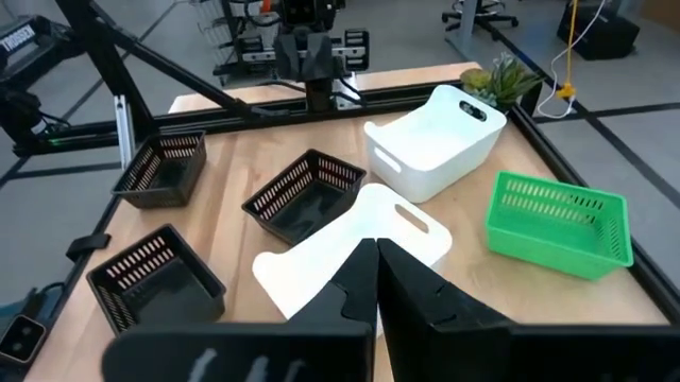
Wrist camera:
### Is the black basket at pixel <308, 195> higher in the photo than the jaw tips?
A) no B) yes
B

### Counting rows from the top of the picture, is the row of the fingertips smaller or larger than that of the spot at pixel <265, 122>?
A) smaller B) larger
B

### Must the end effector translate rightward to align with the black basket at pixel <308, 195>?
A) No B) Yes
A

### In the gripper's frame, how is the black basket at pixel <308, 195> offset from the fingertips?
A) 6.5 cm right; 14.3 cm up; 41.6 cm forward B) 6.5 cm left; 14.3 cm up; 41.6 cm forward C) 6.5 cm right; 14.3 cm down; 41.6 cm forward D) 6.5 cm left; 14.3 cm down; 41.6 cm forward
D

